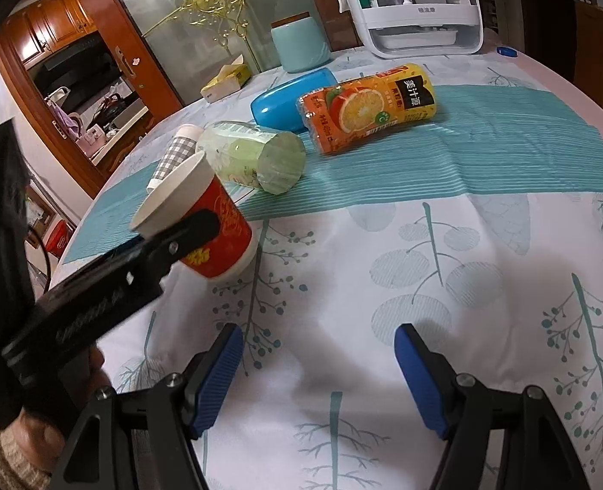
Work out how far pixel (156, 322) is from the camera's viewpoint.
approx. 19.6cm
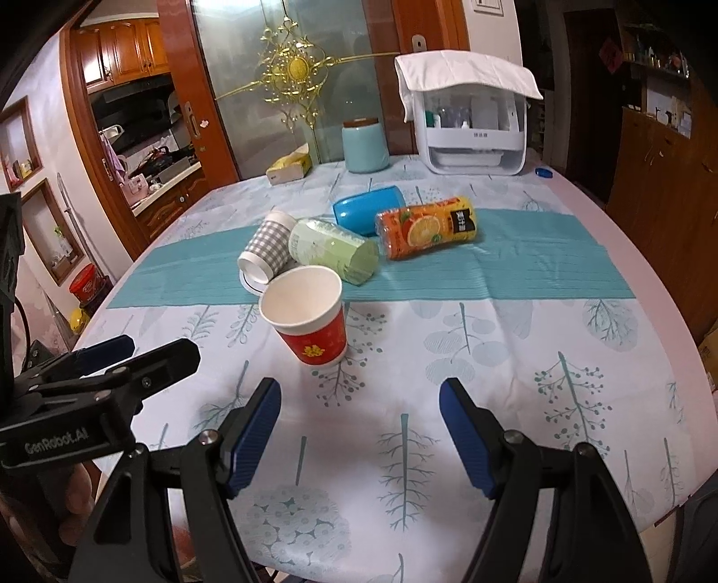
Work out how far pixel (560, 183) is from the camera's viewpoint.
approx. 48.8cm
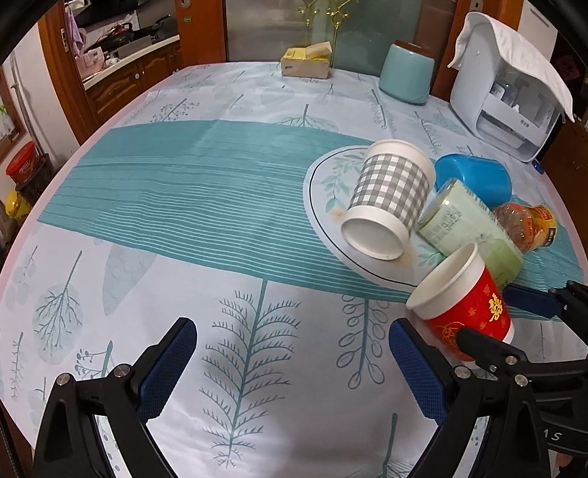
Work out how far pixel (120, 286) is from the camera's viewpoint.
approx. 16.8cm
